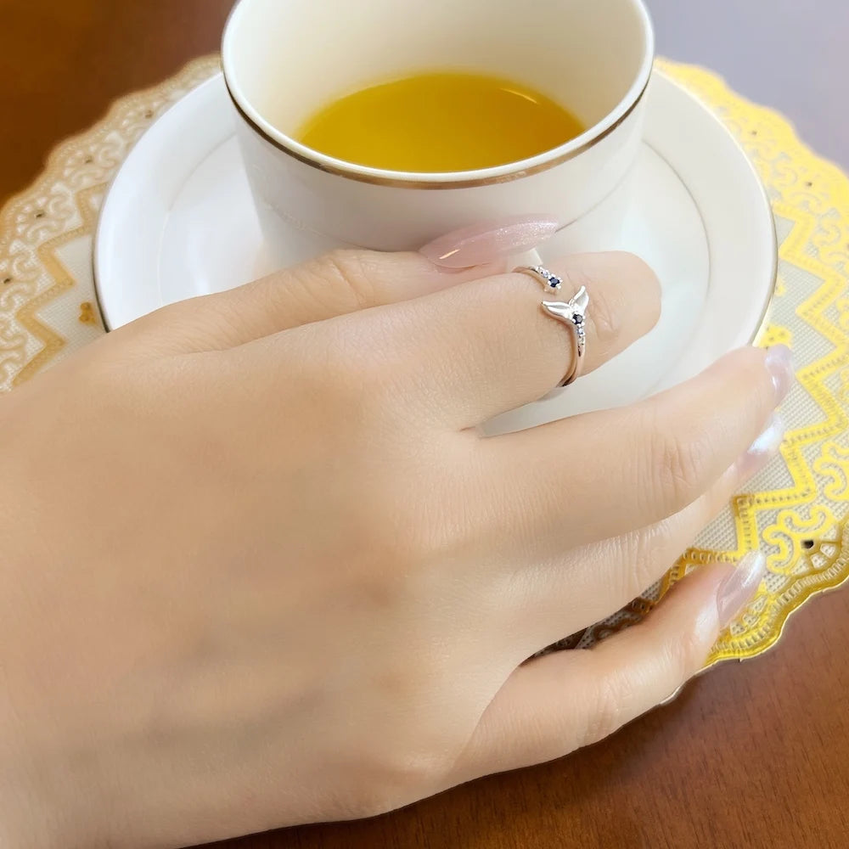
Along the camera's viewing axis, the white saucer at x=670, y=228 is 0.249 meters out.
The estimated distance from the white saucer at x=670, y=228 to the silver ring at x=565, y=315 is 0.058 meters.
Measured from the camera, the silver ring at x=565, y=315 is 0.204 meters away.
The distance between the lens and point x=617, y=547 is 0.208 meters.
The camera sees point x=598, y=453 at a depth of 0.199 meters.
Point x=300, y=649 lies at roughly 0.189 meters from the camera.
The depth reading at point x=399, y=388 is 0.193 meters.
